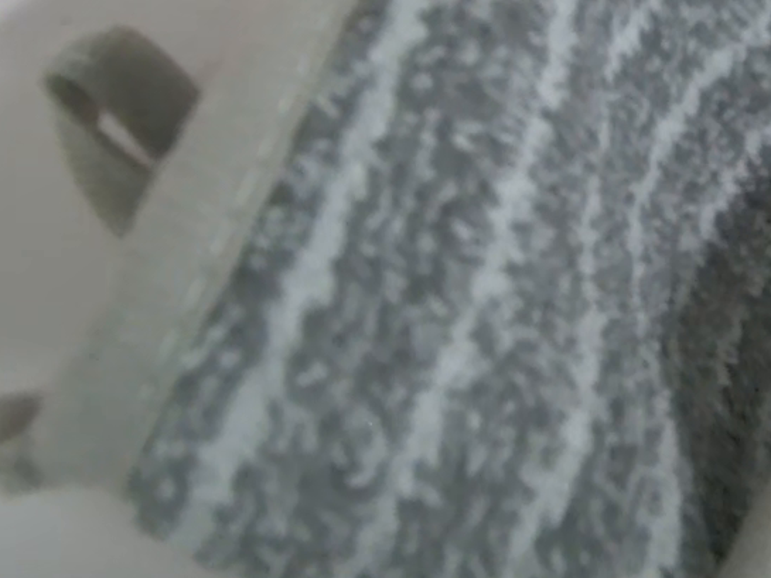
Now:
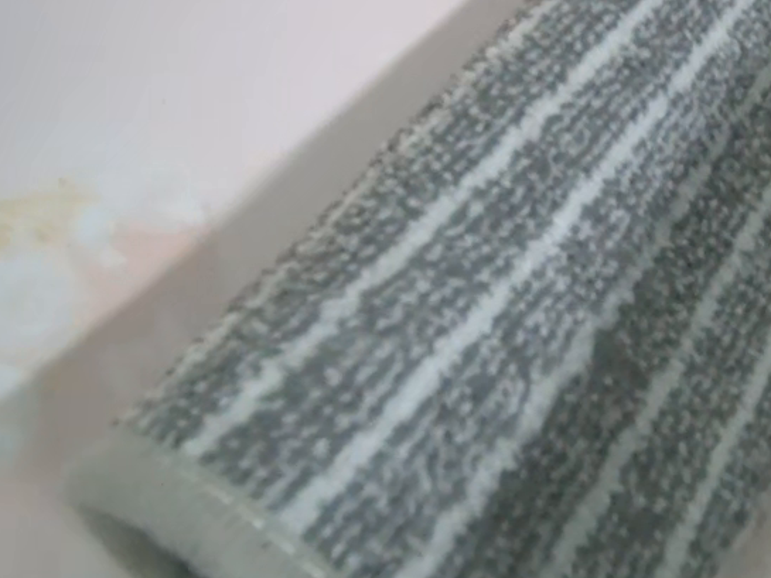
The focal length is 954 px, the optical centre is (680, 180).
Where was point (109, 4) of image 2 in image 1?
out of view
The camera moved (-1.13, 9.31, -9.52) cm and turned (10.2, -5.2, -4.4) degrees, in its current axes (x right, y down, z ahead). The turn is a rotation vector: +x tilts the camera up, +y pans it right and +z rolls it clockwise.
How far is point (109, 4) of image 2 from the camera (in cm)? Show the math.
In image 1: out of view, so can't triangulate
Depth by eye ≈ 15.5 cm
